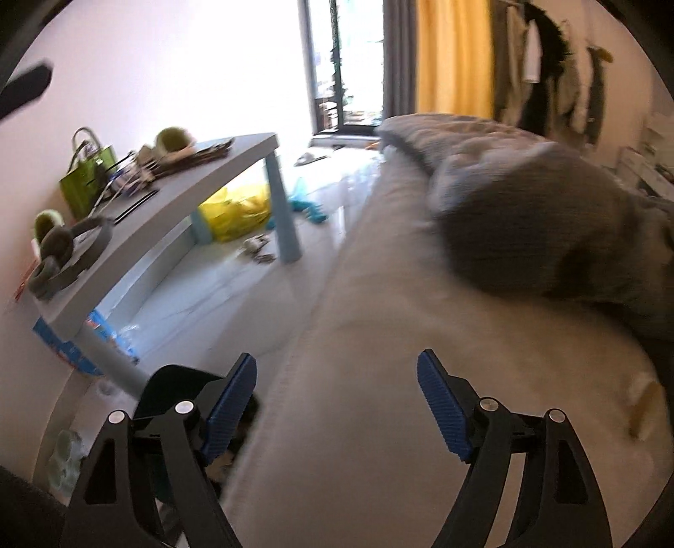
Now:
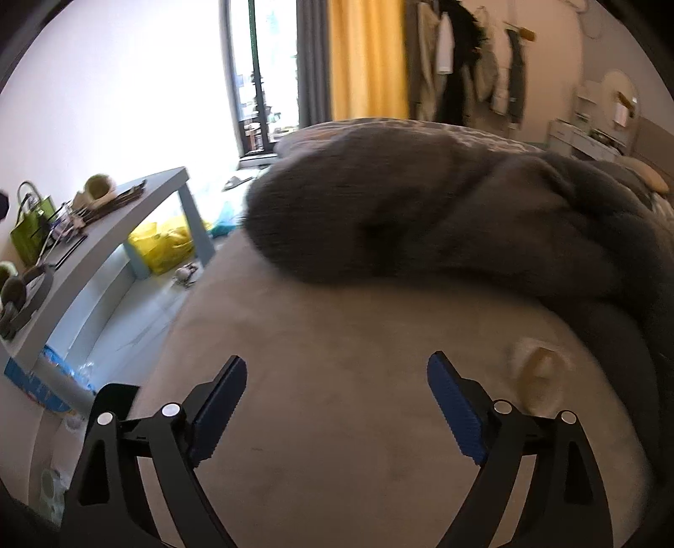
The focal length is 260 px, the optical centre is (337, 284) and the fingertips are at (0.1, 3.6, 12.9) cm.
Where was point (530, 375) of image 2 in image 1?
[644, 405]
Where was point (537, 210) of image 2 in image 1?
[666, 264]
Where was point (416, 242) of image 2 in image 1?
[601, 276]
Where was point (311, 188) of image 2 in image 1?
[544, 202]
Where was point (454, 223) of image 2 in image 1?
[629, 265]
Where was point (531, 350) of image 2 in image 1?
[646, 383]
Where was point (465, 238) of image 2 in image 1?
[635, 281]
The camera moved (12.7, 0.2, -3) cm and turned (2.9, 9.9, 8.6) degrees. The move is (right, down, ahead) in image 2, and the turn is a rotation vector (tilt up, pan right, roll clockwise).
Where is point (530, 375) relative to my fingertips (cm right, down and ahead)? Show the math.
Match in image 1: (644, 405)
Lens distortion: too large to triangulate
Depth ~ 14.7 cm
Right of the camera ~ 14.6 cm
Down from the camera ~ 6.9 cm
Offset = (right, down, depth) - fingertips = (14.6, 6.9, 14.7) - (0.1, 3.6, 12.9) = (14.5, 3.3, 1.8) cm
Between the fingers? no
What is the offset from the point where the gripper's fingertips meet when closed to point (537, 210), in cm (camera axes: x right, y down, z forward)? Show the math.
Match in image 1: (666, 264)
Lens distortion: too large to triangulate
Depth ~ 17.5 cm
Right of the camera ~ 18.1 cm
Down from the camera ~ -6.7 cm
Offset = (right, down, depth) - fingertips = (18.1, -6.7, 17.5) - (0.1, 3.6, 12.9) = (18.0, -10.3, 4.6) cm
Between the fingers? no
